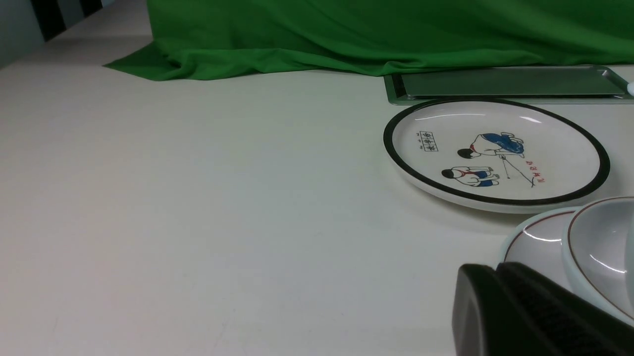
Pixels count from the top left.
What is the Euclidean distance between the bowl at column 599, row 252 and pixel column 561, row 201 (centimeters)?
5.5 centimeters
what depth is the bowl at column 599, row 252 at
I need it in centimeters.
29.6 centimeters
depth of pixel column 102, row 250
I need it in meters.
0.336 meters
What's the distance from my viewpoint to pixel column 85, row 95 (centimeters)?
57.3 centimeters
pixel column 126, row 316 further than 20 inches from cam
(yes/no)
no
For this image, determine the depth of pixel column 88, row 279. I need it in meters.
0.311 meters
